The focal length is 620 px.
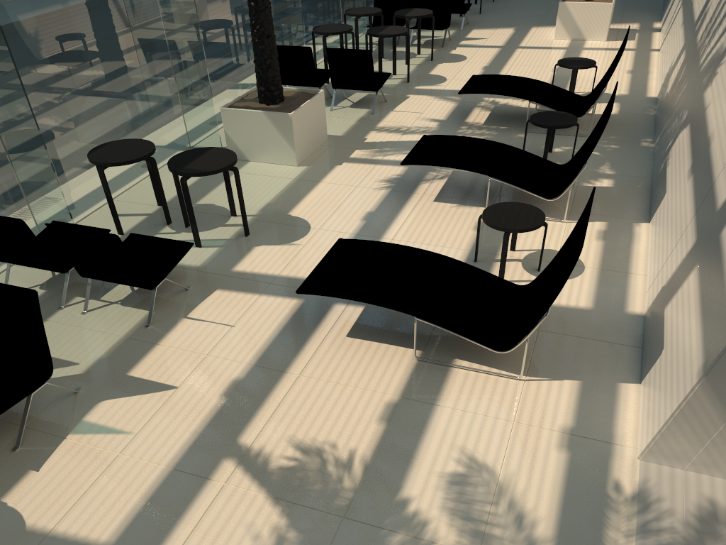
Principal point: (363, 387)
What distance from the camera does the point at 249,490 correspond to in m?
3.91

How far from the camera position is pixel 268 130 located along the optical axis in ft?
25.3

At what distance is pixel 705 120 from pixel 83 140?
248 inches

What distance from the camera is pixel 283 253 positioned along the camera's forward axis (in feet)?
20.3

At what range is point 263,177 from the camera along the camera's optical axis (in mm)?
7669

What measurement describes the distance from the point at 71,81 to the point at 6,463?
4379 mm

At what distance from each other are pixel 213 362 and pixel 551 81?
8.40 meters

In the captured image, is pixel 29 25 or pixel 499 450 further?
pixel 29 25

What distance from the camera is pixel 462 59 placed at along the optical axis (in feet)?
37.7

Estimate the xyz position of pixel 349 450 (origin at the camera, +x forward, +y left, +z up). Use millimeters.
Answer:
(4137, 88, -424)

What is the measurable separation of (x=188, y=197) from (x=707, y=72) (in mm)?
5513

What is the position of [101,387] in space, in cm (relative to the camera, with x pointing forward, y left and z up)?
(473, 200, 0)

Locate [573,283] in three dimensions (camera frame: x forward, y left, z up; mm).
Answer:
(5584, -1899, 940)

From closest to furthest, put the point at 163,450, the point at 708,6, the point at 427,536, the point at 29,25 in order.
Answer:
1. the point at 427,536
2. the point at 163,450
3. the point at 29,25
4. the point at 708,6

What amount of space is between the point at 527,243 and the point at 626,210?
1.35 metres

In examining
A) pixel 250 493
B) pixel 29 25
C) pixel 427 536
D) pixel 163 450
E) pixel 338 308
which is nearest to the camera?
pixel 427 536

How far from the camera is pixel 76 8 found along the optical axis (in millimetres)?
6310

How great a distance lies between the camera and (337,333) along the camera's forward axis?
5148 mm

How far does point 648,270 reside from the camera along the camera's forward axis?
5.66m

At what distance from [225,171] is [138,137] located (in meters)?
1.80

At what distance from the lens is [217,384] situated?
15.4ft

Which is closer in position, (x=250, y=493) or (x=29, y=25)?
(x=250, y=493)

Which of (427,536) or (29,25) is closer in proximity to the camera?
(427,536)
